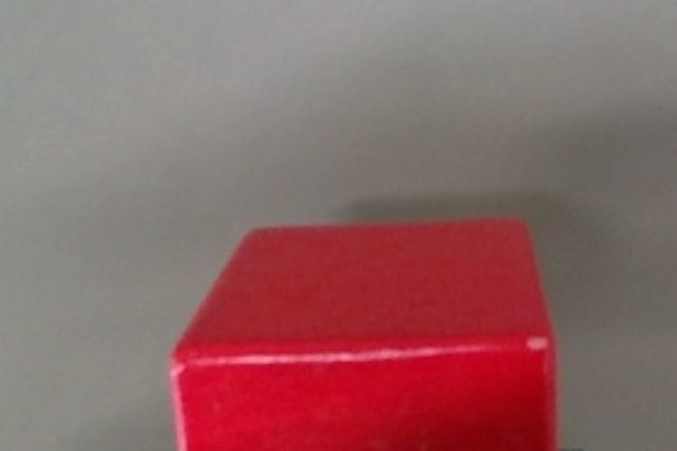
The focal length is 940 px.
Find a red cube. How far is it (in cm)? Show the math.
Location: (367, 423)
Endpoints: (180, 449), (553, 435)
Size in pixels = sqrt((553 - 180)^2 + (449 - 435)^2) = 373 px
Physical size: about 4.8 cm
Depth = focal length * physical size / size in pixels = 940 * 4.8 / 373 = 12.1 cm
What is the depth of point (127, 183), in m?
0.201
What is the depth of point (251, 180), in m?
0.201
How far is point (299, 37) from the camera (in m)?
0.195
